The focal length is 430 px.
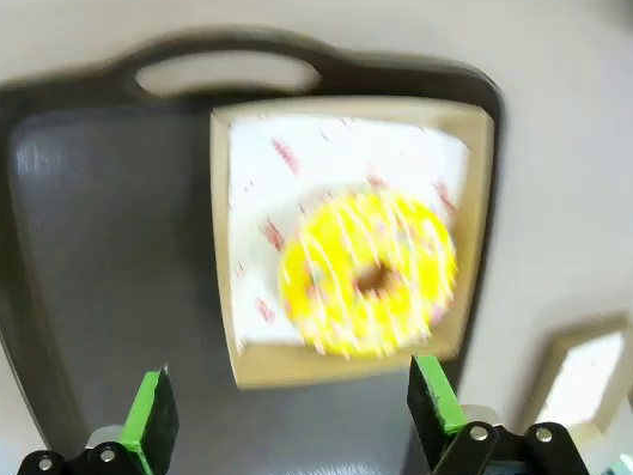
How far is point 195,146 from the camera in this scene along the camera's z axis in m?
0.21

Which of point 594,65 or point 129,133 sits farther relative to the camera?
point 594,65

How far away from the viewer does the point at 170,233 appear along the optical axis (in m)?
0.22

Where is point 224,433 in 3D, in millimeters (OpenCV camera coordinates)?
(-64, 139, 279)

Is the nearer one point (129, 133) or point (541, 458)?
point (541, 458)

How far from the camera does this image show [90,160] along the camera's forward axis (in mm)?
202

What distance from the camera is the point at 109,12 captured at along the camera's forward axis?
0.588 feet

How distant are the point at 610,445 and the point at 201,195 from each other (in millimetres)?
578

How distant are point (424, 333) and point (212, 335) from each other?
124 millimetres

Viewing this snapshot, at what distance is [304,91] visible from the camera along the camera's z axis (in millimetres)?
210

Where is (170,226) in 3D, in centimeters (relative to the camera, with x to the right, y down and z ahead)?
(-7.8, -0.6, 22.3)

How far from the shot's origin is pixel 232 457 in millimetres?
289

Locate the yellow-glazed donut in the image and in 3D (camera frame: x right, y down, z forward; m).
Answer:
(367, 273), at (0.025, 0.018, 0.211)

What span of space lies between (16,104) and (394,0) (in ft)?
0.67

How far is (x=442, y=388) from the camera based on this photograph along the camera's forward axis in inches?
4.52

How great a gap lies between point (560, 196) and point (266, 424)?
0.846 ft

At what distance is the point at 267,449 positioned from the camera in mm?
292

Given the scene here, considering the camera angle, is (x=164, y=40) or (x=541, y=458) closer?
(x=541, y=458)
